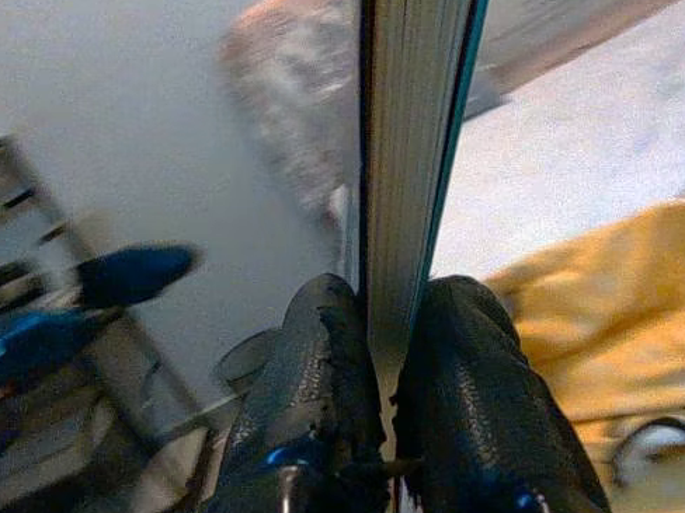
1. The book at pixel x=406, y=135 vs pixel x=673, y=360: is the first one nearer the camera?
yes
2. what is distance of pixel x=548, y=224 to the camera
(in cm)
approximately 66.0cm
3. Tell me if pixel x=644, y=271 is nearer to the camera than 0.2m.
no
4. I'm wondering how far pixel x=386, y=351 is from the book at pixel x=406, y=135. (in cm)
approximately 3.3cm
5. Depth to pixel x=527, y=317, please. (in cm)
approximately 33.9cm
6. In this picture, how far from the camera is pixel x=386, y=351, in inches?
approximately 3.3in
